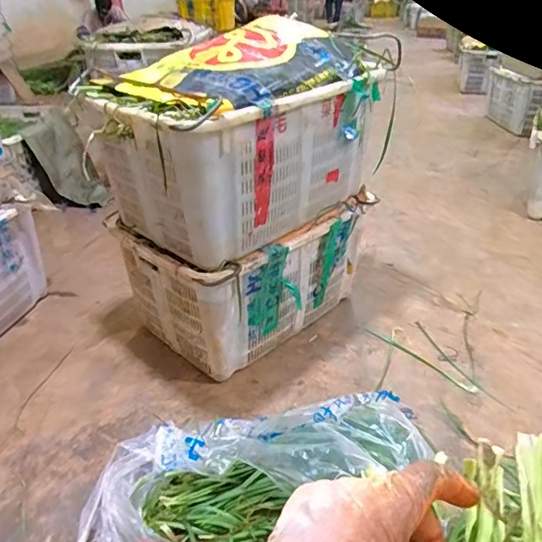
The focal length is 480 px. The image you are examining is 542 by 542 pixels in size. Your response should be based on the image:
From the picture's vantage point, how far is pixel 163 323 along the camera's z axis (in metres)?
1.335

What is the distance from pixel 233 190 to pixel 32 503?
785 millimetres

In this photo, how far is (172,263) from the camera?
113.5cm

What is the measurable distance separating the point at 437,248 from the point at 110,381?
4.536 ft

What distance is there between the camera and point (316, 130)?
113.4 centimetres

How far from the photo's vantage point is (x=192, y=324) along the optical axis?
120.9cm

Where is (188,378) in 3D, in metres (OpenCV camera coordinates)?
(-0.228, 0.298, 1.328)

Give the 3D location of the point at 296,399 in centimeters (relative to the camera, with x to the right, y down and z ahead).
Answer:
(6.6, 33.5, 125.3)

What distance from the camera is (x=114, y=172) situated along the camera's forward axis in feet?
3.838

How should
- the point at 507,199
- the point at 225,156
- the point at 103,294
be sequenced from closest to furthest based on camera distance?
1. the point at 225,156
2. the point at 103,294
3. the point at 507,199

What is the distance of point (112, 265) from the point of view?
1.838 metres

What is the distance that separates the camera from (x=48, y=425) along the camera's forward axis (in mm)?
1187

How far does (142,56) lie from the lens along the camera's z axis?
6.748ft

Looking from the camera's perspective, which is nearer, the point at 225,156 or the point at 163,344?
the point at 225,156

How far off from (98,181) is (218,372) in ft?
5.025

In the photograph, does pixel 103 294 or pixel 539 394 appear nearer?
pixel 539 394

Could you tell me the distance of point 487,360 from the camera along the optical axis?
1.402 m

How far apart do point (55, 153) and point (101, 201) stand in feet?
1.027

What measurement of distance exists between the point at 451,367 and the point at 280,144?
80.2 cm

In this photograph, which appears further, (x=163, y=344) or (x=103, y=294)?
(x=103, y=294)

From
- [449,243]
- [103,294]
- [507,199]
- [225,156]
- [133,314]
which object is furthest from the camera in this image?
[507,199]

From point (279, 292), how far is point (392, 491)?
3.384ft

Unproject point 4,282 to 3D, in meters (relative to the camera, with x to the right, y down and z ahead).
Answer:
(-0.794, 0.033, 1.427)
